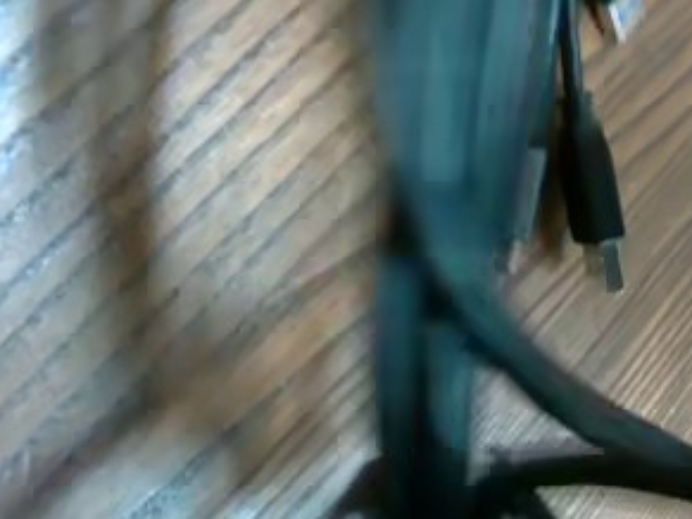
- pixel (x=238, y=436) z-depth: 15 centimetres
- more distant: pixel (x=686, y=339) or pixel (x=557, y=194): pixel (x=686, y=339)
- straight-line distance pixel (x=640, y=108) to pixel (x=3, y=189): 15 centimetres
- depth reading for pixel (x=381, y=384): 16 centimetres
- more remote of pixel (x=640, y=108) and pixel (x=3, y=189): pixel (x=640, y=108)
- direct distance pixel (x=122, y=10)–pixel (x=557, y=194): 11 centimetres
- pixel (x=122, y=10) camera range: 13 centimetres
